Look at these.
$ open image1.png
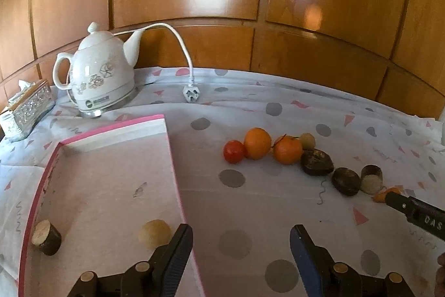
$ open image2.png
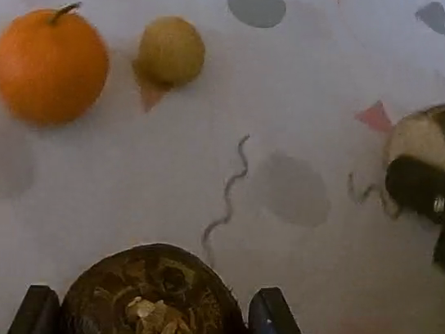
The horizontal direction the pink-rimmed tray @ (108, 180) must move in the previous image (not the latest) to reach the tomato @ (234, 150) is right.
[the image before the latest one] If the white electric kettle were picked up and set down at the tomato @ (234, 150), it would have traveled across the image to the right.
